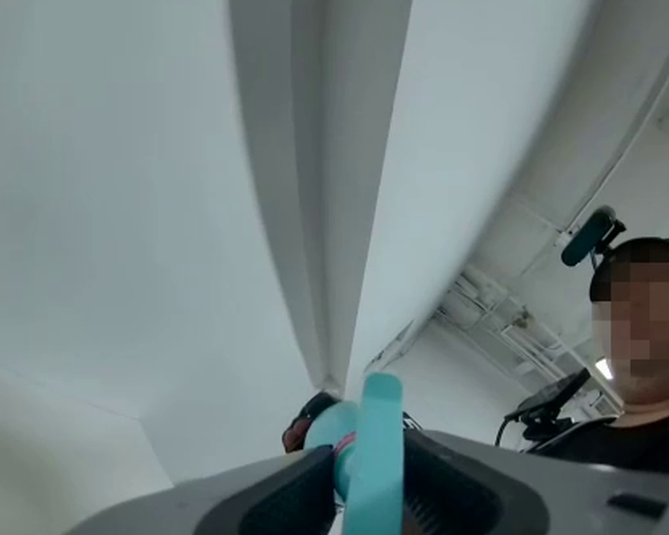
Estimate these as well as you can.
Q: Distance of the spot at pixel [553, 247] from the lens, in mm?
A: 1432 millimeters.
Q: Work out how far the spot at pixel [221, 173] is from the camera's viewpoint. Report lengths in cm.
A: 38.6 centimeters.
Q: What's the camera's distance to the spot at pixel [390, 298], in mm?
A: 927 millimeters.
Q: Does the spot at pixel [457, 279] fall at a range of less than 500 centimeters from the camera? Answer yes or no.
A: Yes.
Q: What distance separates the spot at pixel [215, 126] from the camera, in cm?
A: 33.4 centimeters.
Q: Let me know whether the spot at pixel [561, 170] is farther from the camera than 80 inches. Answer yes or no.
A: No.
